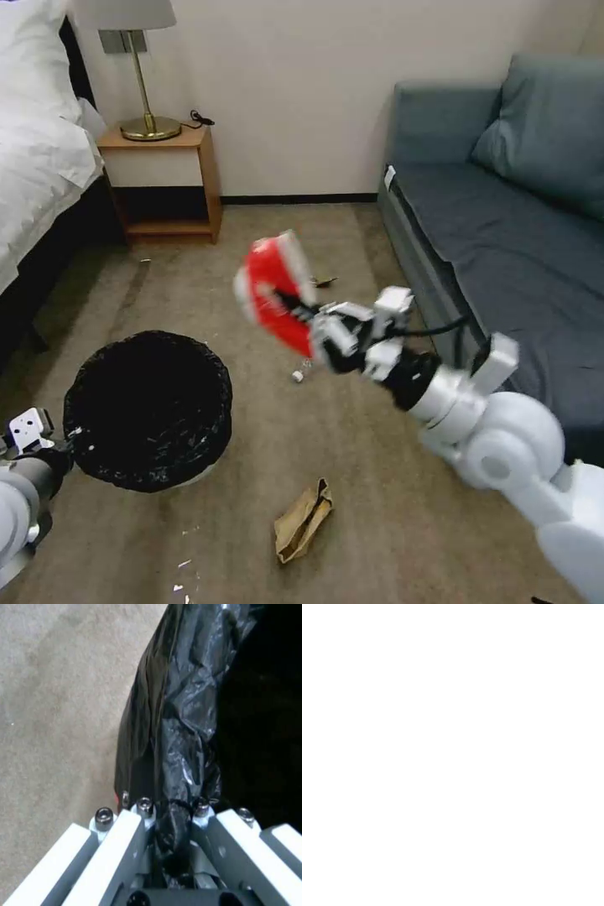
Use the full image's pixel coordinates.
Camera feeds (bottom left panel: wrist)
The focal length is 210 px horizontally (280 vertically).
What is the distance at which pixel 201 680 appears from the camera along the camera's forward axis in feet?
0.353

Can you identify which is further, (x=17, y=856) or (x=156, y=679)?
(x=17, y=856)

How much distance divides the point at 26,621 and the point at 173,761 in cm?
52.3

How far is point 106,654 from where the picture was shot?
0.529m

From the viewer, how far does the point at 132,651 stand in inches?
22.36

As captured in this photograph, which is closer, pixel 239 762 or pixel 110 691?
pixel 239 762

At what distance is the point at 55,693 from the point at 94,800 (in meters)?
0.202

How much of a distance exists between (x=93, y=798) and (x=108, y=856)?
1.238 feet

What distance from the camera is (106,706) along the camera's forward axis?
0.494 metres

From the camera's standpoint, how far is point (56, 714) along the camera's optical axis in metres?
0.437

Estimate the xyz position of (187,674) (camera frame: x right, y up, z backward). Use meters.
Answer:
(0.019, 0.031, -0.107)

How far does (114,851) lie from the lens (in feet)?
0.236

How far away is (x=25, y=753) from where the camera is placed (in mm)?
392

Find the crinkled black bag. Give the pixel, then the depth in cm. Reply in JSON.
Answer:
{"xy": [174, 742], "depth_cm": 10.2}

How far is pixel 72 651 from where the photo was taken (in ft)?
1.605

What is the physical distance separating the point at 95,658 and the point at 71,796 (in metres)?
0.269

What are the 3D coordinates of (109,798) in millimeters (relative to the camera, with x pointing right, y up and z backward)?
(-93, -71, -444)

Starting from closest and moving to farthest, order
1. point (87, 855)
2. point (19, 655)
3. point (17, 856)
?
point (87, 855) → point (17, 856) → point (19, 655)
